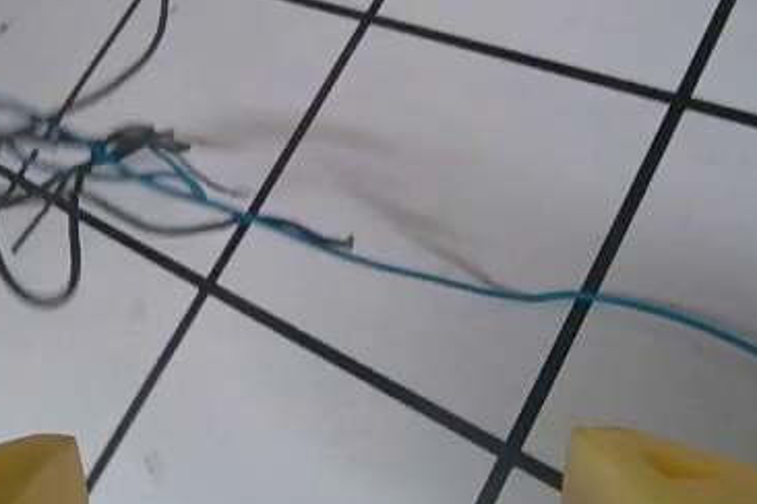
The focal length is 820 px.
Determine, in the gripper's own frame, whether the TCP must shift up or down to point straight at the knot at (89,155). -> down
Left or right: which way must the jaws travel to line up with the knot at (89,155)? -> left
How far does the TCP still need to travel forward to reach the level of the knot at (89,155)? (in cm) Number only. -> 19.4
